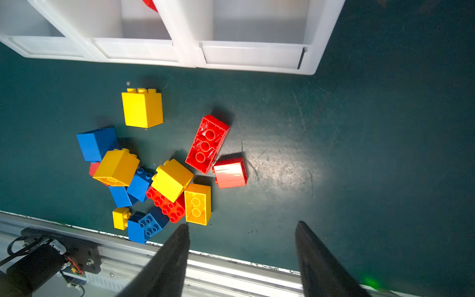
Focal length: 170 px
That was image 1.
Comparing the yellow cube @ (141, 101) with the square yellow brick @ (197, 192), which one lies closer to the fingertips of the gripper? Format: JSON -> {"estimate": "square yellow brick"}
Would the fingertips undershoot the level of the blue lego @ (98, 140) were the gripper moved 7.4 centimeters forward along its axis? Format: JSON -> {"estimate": true}
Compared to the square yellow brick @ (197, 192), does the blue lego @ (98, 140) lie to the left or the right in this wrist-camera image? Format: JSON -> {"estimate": "left"}
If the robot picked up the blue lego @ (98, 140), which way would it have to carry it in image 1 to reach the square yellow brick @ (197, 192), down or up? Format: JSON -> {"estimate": "down"}
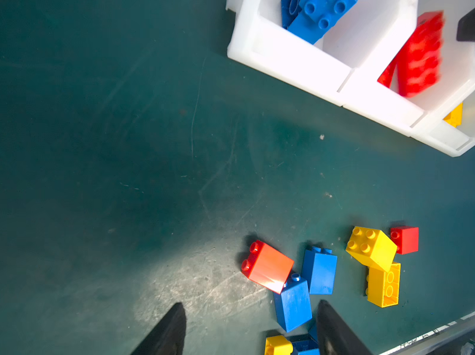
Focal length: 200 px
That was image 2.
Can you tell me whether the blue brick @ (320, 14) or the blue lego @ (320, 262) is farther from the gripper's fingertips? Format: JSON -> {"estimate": "blue brick"}
